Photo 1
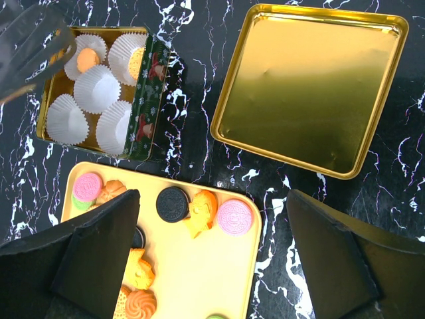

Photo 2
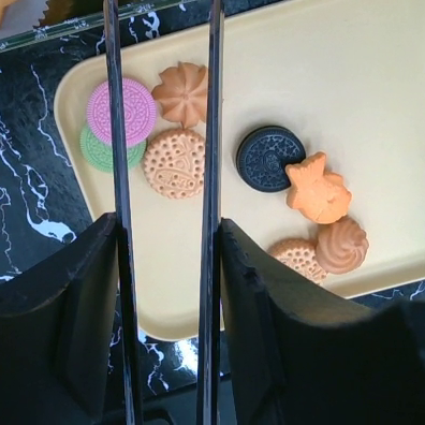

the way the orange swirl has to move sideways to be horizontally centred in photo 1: right.
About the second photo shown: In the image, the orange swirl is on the right.
